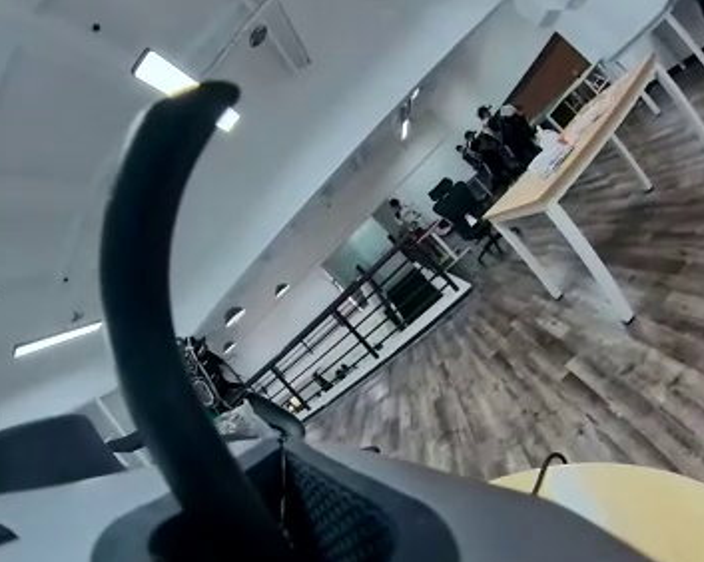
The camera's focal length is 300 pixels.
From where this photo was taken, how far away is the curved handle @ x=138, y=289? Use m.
0.054 meters.
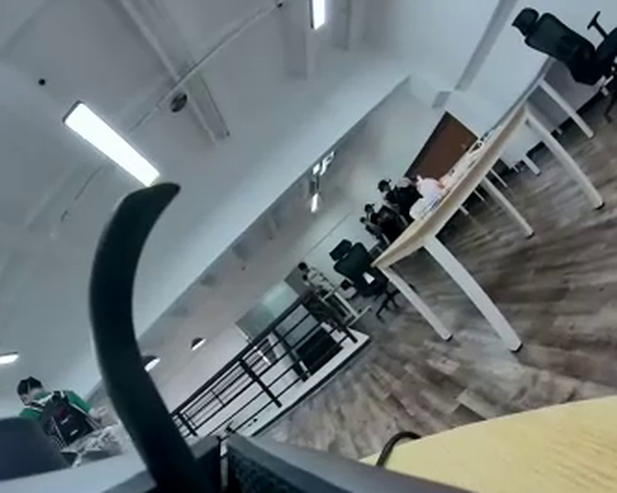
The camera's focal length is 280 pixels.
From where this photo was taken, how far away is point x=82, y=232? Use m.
3.203 meters.
